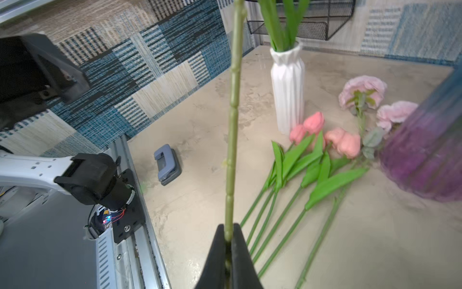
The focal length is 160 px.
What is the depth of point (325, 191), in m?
0.267
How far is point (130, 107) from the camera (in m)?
0.635
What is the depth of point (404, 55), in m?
0.446
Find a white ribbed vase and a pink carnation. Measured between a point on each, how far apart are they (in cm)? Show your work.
White ribbed vase: at (287, 70), depth ≈ 28.4 cm
Pink carnation: at (363, 83), depth ≈ 33.6 cm
Offset in the image plane ≈ 17.6 cm
Depth offset = 33.6 - 28.4 = 5.2 cm
Straight-line distance = sqrt(offset in the image plane^2 + depth offset^2) = sqrt(17.6^2 + 5.2^2) = 18.4 cm
